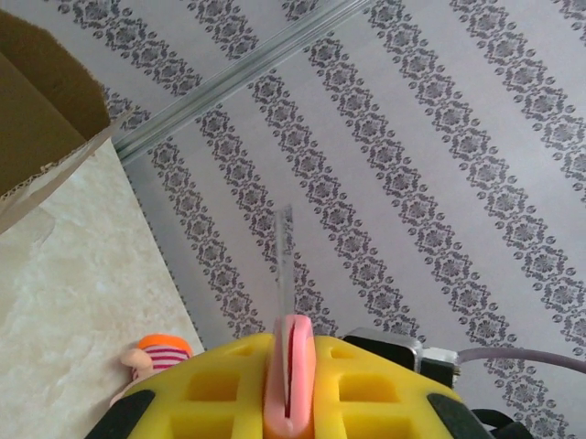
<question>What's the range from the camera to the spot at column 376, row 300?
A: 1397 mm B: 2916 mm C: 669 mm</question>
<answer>C</answer>
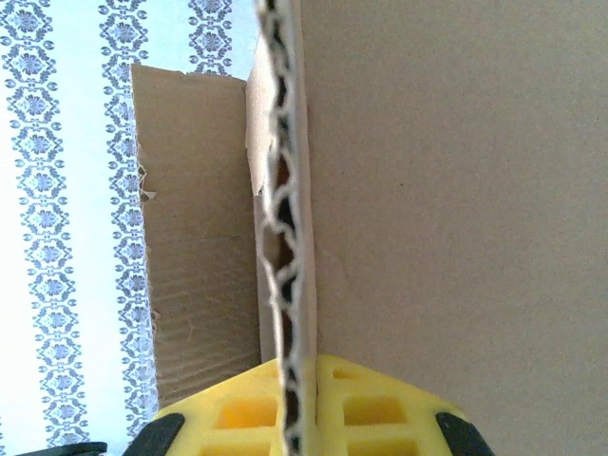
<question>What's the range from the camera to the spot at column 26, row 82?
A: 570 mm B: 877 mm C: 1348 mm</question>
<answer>A</answer>
